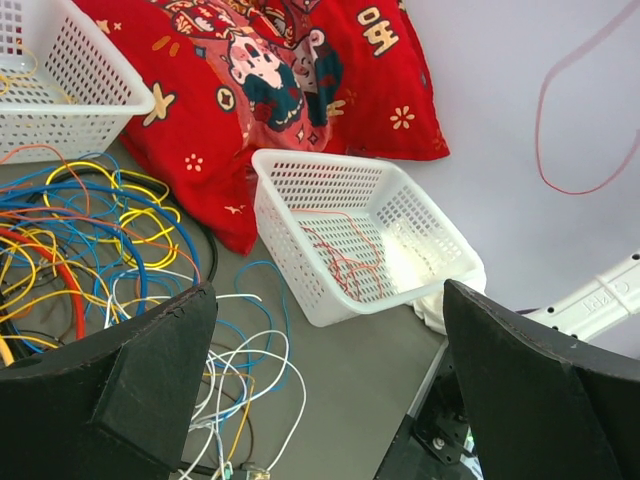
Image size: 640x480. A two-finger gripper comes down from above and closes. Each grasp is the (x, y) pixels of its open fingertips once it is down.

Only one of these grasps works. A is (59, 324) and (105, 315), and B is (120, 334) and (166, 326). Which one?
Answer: A

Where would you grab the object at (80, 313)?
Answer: [[57, 322], [107, 315]]

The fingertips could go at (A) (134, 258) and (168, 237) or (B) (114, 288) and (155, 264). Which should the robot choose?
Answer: B

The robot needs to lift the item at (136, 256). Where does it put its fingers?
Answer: [[115, 263], [140, 252]]

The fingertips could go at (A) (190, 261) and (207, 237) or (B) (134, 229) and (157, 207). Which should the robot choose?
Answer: B

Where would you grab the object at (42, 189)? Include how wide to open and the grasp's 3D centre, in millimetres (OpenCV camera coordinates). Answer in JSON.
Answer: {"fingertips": [[165, 271], [207, 297]], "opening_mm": 52, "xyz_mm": [-151, 48, 424]}

